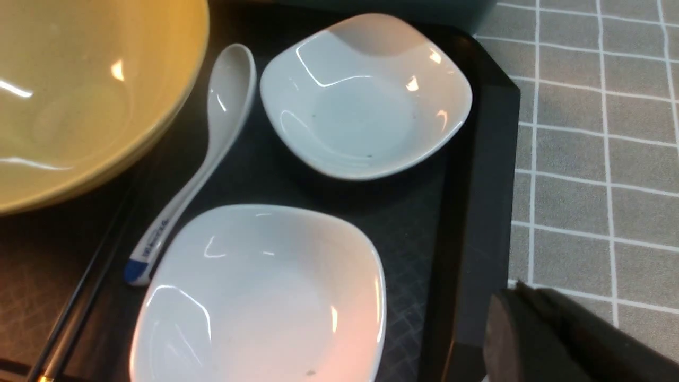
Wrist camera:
3D dist the spot at (345, 277) to the spot at (447, 345) (inches) = 2.7
depth at the spot at (447, 345) (inches) = 9.9
the spot at (345, 277) observed depth (inches) = 11.1
the spot at (383, 223) range from camera (inches) = 12.7
lens-to-spot at (299, 97) distance (inches) = 14.0
measured depth of the spot at (603, 234) (inches) = 12.4
the spot at (62, 345) camera distance (inches) = 10.8
